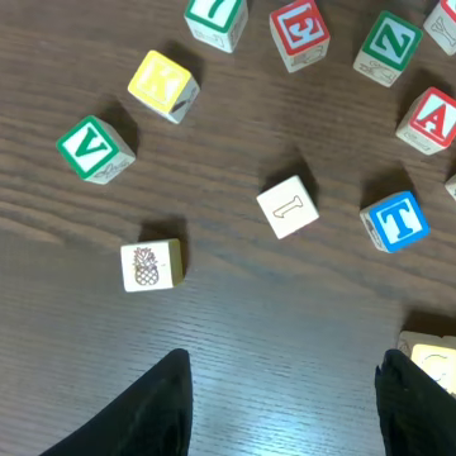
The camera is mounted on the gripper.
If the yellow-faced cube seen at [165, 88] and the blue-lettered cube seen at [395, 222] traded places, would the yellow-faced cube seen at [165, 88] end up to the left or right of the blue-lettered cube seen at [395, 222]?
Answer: right
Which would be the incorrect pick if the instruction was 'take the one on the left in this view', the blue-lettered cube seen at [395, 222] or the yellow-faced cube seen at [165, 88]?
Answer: the blue-lettered cube
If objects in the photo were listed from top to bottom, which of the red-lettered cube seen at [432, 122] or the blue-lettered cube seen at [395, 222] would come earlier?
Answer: the red-lettered cube
